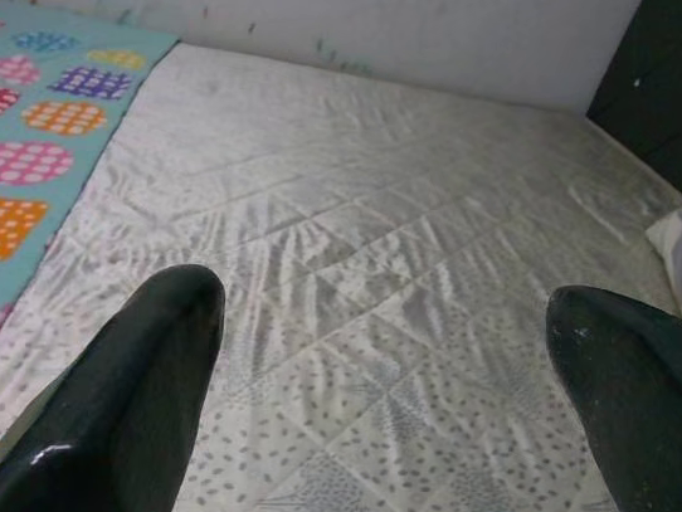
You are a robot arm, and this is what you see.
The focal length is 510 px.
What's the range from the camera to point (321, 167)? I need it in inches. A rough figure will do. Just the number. 36
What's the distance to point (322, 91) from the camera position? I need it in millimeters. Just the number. 1255
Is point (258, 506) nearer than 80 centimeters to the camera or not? Yes.
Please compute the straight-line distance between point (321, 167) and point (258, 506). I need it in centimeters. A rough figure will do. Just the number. 62
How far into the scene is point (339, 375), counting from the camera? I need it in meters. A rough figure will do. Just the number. 0.54
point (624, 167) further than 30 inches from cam Yes.
